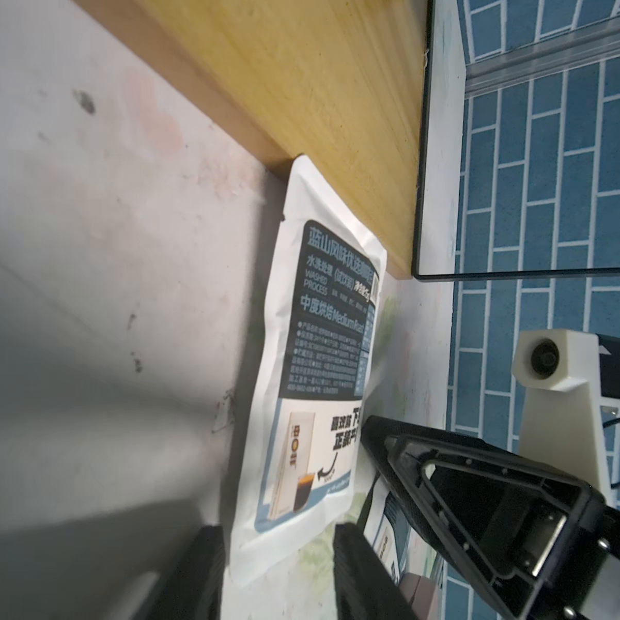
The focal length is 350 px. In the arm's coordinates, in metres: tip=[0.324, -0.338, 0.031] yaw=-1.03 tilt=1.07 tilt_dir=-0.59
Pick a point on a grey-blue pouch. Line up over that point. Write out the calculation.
Grey-blue pouch: at (323, 350)
Going straight down, the gripper lands at: (244, 515)
Error right in the image ≈ 0.036 m
Error up in the image ≈ 0.042 m
Image right, in the arm's axes = (cos(yaw), sin(yaw)) = (cos(-1.03), sin(-1.03)) = (0.515, -0.857)
Image up, in the arm's axes = (-sin(yaw), cos(yaw)) = (0.857, 0.515)
Move = error right × image right + error up × image up = 0.036 × (0.515, -0.857) + 0.042 × (0.857, 0.515) = (0.055, -0.009) m
Target = tip + move = (0.324, -0.338) + (0.055, -0.009) = (0.379, -0.347) m
Distance to move = √(0.055² + (-0.009)²) = 0.056 m
Lined up to begin with (within 0.02 m)? 0.056 ≥ 0.02, so no
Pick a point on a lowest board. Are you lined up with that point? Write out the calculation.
Lowest board: at (328, 81)
Going straight down, the gripper lands at: (244, 515)
Error right in the image ≈ 0.038 m
Error up in the image ≈ 0.128 m
Image right, in the arm's axes = (cos(yaw), sin(yaw)) = (cos(-1.03), sin(-1.03)) = (0.515, -0.857)
Image up, in the arm's axes = (-sin(yaw), cos(yaw)) = (0.857, 0.515)
Move = error right × image right + error up × image up = 0.038 × (0.515, -0.857) + 0.128 × (0.857, 0.515) = (0.129, 0.033) m
Target = tip + move = (0.324, -0.338) + (0.129, 0.033) = (0.453, -0.305) m
Distance to move = √(0.129² + 0.033²) = 0.133 m
Lined up (within 0.02 m)? 0.133 ≥ 0.02, so no
